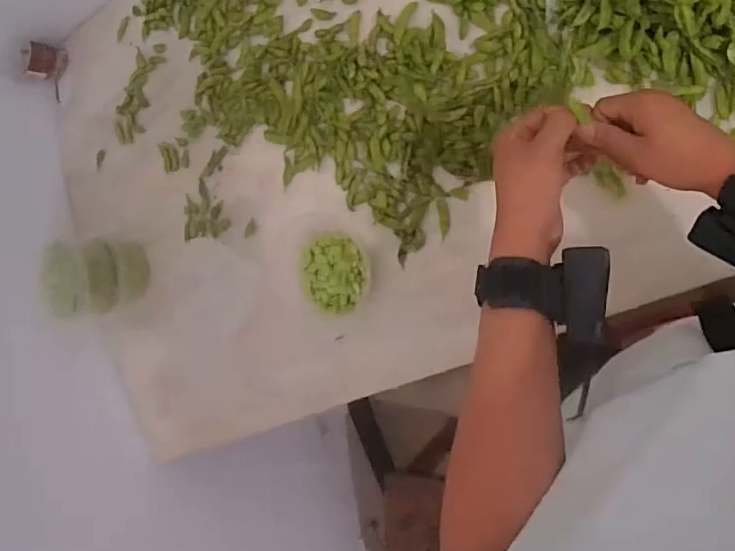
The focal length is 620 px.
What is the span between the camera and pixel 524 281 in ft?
1.392

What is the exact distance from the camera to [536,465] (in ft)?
1.240

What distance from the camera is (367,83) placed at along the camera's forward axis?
688 millimetres

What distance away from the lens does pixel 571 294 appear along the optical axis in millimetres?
418

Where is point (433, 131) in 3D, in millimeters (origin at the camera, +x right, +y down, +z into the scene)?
(67, -157, 662)

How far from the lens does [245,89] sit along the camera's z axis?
2.511 feet

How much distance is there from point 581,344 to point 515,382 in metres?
0.062

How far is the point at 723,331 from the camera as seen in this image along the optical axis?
14.99 inches

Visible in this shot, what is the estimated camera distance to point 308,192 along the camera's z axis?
74.0 cm

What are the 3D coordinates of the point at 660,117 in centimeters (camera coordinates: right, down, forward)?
(20.2, -11.7, 39.2)

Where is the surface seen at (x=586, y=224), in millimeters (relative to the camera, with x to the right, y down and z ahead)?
(263, -64, 711)

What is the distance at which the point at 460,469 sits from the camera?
1.280ft

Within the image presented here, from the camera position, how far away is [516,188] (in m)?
0.440
